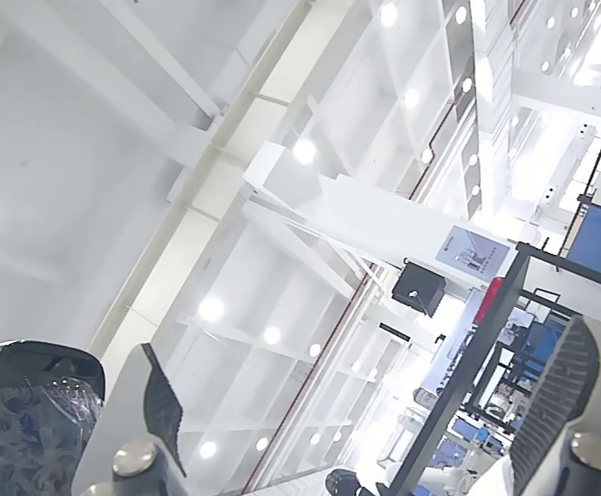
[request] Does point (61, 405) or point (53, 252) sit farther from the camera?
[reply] Point (53, 252).
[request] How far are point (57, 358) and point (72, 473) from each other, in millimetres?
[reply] Around 143 millimetres.
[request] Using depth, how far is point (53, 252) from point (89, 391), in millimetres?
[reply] Around 4754 millimetres.
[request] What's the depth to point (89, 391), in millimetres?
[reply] Around 550 millimetres.
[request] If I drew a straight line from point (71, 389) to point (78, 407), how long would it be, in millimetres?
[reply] Around 26 millimetres.
